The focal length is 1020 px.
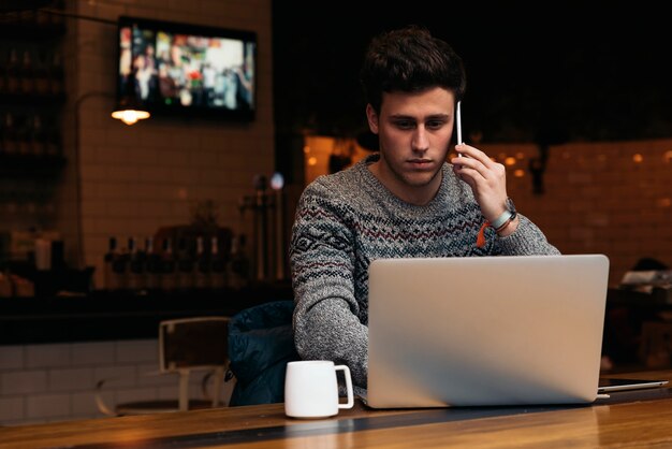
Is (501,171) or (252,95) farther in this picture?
(252,95)

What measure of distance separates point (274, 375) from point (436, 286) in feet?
1.85

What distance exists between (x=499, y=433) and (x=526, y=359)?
0.20 metres

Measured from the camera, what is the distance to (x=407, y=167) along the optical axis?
225 cm

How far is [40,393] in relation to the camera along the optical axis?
492cm

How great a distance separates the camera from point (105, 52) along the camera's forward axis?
682 cm

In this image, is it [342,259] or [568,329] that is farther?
[342,259]

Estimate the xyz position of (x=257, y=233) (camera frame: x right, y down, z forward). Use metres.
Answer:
(-0.55, 0.06, 7.10)

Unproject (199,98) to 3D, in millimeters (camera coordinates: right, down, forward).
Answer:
(-939, -866, 7012)

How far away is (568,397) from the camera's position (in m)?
1.73

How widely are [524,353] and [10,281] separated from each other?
170 inches

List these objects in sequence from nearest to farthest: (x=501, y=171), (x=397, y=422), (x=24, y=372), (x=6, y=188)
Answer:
(x=397, y=422)
(x=501, y=171)
(x=24, y=372)
(x=6, y=188)

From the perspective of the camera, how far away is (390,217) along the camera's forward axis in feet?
7.53

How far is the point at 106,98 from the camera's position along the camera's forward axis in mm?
6836

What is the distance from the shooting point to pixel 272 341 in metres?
2.07

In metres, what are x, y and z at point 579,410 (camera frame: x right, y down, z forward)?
(0.41, 0.31, 1.71)

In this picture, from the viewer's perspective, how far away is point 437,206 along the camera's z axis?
2.34 meters

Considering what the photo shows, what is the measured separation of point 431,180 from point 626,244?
243 inches

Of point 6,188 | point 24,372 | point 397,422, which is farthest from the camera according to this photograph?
point 6,188

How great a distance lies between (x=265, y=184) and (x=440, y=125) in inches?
187

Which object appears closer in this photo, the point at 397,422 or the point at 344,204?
the point at 397,422

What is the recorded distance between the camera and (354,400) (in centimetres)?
189

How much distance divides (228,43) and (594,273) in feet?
18.8
